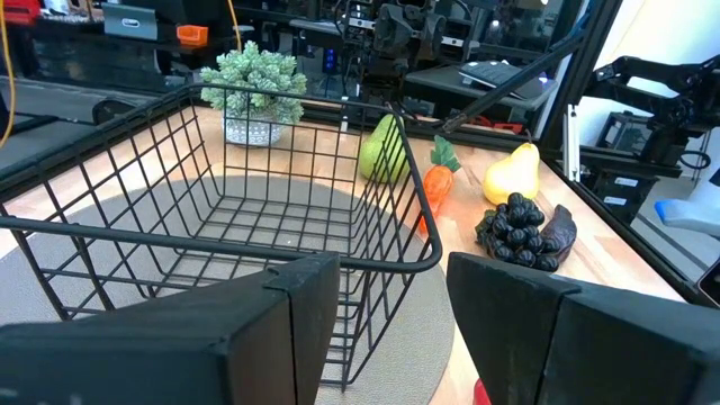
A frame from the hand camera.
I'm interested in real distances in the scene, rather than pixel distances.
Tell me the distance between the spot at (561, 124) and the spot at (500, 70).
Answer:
approx. 0.380m
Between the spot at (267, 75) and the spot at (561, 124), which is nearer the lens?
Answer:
the spot at (267, 75)
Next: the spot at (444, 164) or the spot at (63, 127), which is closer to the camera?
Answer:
the spot at (444, 164)
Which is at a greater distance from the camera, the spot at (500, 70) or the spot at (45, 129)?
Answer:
the spot at (45, 129)
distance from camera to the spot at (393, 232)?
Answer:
approx. 0.453m
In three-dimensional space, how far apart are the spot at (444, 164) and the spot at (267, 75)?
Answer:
approx. 0.282m
